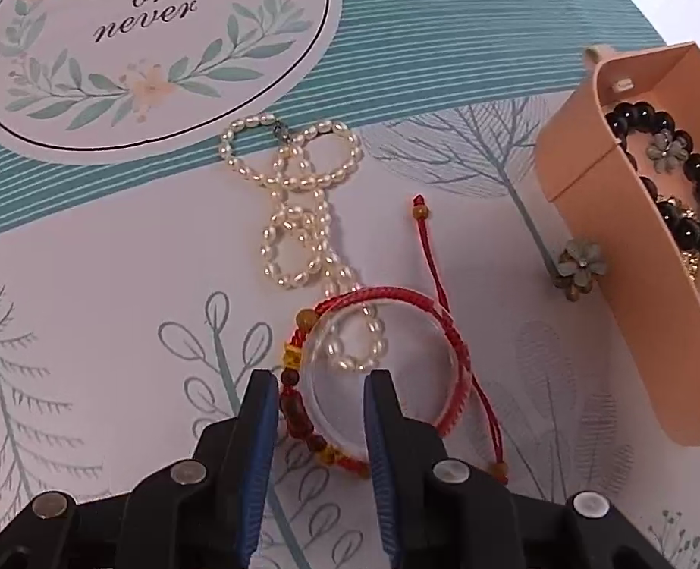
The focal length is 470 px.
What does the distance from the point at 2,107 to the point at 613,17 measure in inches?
14.67

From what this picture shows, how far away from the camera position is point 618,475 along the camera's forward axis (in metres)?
0.159

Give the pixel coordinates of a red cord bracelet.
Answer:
(409, 301)

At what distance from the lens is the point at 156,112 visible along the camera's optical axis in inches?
6.68

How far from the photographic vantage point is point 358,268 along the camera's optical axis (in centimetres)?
16.5

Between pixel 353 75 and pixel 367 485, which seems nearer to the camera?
pixel 367 485

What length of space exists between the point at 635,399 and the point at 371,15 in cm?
21.7

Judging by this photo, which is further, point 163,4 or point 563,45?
point 563,45

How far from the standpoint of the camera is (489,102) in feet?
0.650

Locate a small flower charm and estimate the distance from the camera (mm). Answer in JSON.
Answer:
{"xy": [576, 263], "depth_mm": 170}

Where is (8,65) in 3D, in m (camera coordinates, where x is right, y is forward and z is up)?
(-0.167, 0.165, 0.106)

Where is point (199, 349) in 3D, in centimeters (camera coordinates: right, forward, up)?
(-5.0, 14.8, -2.2)

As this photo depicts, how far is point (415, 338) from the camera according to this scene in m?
0.161

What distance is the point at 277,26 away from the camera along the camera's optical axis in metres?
0.192

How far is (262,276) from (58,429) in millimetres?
91

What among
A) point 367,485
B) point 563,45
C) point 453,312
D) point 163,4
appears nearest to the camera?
point 367,485

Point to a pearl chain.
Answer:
(293, 205)

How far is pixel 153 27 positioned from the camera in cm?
18.2

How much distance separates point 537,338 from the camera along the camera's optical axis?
169 millimetres

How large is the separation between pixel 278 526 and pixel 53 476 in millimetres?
79
